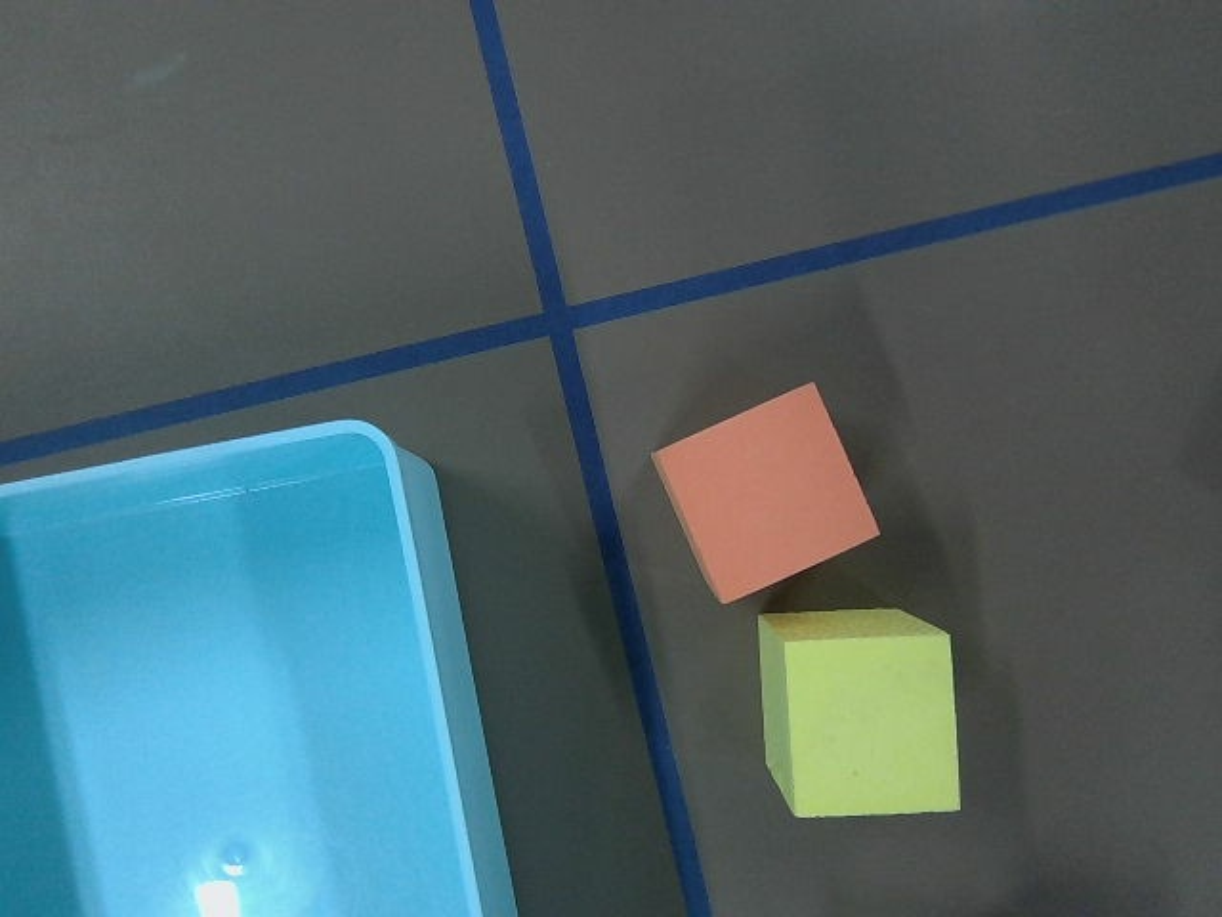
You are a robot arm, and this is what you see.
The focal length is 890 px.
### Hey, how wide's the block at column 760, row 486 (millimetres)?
64 mm.

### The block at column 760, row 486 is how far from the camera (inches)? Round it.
13 in.

